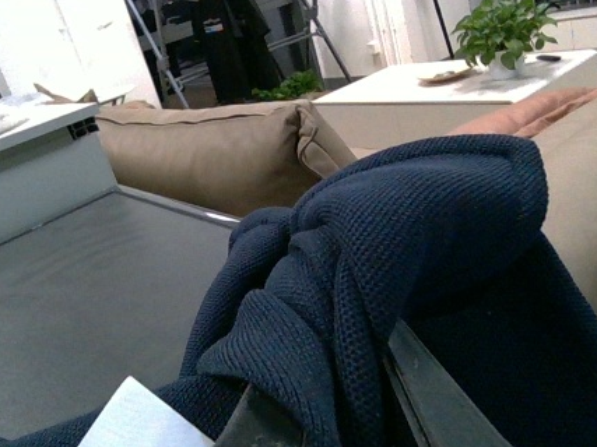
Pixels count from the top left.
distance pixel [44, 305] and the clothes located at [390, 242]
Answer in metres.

0.482 metres

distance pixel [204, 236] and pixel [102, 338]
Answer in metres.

0.164 metres

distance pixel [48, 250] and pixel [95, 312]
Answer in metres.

0.210 metres

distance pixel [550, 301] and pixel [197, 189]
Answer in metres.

0.794 metres

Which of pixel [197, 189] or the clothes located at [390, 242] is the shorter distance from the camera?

The clothes located at [390, 242].

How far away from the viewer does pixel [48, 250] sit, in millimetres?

About 626 millimetres.

